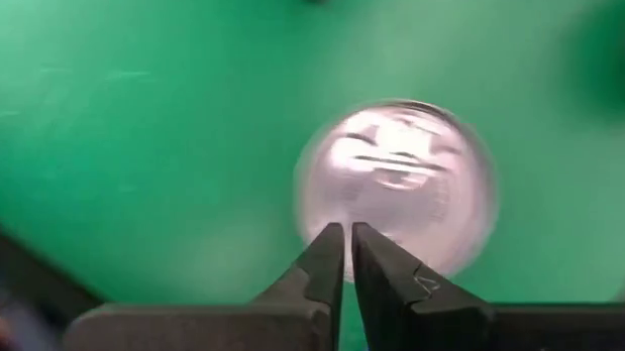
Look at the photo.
the spot at pixel 296,271 vs the silver-lidded tin located at 397,186 nearer camera: spot at pixel 296,271
the spot at pixel 504,53 depth (from camera) (cm): 16.8
the spot at pixel 50,80 to the silver-lidded tin located at 397,186 straight line (cm): 17.8
